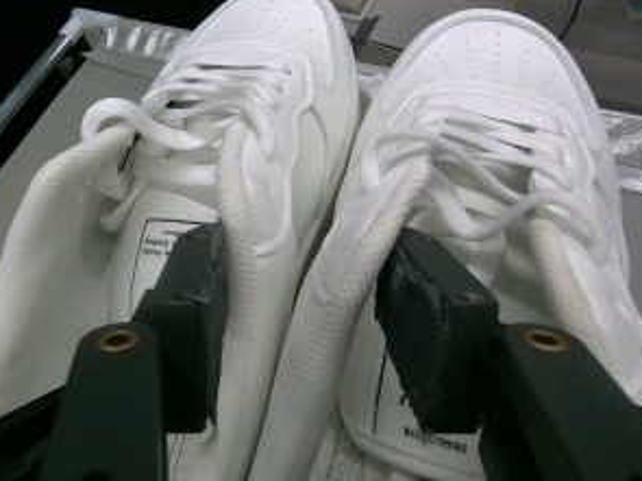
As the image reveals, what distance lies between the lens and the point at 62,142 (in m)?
0.25

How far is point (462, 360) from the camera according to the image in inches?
3.02

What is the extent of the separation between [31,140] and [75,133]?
2.5cm

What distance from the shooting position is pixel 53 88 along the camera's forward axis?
277 mm

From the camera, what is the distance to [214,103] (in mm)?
161

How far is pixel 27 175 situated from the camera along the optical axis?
241 mm

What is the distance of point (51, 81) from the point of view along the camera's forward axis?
280mm

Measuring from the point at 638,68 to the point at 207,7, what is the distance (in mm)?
1007

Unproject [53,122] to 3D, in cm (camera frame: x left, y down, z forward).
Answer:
(15.6, -6.9, 25.8)

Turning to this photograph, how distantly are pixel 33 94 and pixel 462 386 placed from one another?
30.2 cm

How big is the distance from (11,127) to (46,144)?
3.3cm

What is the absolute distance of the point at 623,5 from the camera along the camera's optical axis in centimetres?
116.7

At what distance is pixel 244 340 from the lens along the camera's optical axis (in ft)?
0.33

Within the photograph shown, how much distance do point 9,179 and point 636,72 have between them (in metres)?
1.29

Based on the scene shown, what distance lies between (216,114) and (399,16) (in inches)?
54.56

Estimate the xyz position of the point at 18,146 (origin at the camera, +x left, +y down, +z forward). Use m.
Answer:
(0.176, -0.055, 0.255)

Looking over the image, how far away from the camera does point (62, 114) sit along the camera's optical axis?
0.858 ft

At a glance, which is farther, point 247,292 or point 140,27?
point 140,27

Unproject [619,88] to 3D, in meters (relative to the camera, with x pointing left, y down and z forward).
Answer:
(-0.658, -0.340, 1.132)
